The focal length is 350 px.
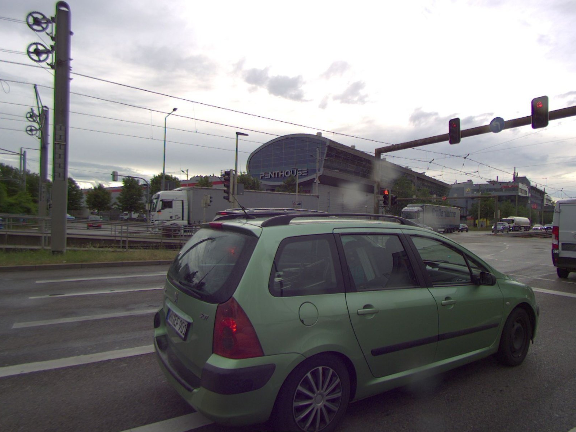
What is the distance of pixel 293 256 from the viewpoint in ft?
8.41

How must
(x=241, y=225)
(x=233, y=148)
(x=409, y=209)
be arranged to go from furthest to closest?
(x=409, y=209) > (x=233, y=148) > (x=241, y=225)

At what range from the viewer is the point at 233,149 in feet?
52.0

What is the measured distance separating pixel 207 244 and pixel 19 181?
2150 inches

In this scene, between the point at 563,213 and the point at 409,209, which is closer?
the point at 563,213

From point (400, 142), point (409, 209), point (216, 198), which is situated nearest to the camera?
point (400, 142)

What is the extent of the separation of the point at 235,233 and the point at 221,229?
0.34 ft

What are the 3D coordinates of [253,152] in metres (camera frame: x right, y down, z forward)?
(-7.56, -13.30, 77.79)

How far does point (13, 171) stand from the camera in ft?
160

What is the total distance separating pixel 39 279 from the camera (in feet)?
24.4

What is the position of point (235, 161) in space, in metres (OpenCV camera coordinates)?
(-2.38, -2.35, 16.03)

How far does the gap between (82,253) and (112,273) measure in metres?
2.50

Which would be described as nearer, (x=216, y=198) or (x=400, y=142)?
(x=400, y=142)

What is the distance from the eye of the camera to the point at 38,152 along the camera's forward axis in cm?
2084

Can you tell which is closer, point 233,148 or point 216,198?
point 233,148

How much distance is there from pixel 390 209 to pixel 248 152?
32.6 meters

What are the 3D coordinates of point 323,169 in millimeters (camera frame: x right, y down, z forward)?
(6742, -8438, 67686)

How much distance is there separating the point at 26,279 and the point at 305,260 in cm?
731

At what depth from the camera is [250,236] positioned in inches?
90.3

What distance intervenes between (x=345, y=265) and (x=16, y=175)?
59929mm

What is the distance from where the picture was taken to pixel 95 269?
893cm

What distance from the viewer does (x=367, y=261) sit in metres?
3.07

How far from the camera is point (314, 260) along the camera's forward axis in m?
2.79
